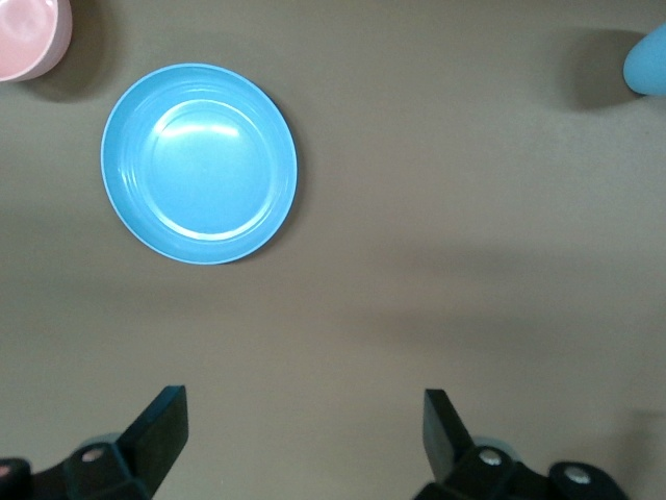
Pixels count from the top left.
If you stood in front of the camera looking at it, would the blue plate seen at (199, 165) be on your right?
yes
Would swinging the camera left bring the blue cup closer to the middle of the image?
no
